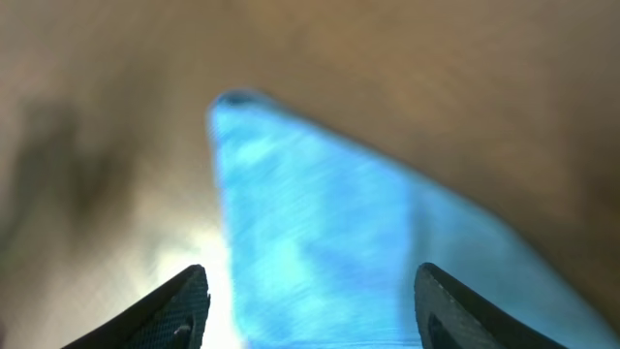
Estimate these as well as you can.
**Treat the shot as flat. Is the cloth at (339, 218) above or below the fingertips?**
above

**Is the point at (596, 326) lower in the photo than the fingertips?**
yes

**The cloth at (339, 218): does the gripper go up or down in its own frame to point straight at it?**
down

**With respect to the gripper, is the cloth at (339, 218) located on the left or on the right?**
right

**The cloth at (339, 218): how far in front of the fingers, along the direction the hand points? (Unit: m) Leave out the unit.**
0.136

